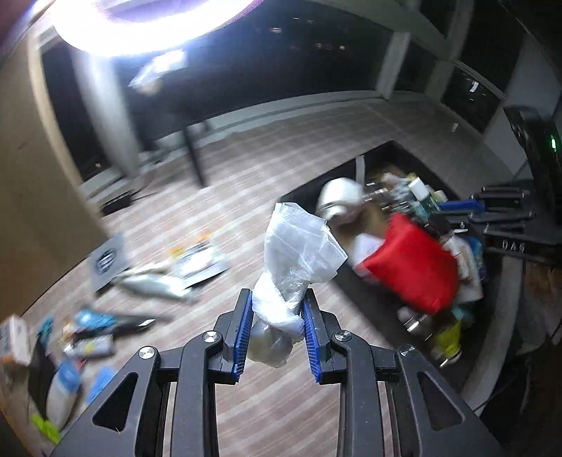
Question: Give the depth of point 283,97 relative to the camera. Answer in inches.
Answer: 18.7 in.

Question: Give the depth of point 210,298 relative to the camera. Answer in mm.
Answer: 227 mm.

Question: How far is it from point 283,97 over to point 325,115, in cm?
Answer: That's roughly 11.9 cm.

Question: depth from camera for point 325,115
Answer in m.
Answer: I'd estimate 0.471 m.

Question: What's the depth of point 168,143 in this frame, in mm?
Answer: Close to 347 mm.

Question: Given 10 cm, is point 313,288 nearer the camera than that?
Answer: nope

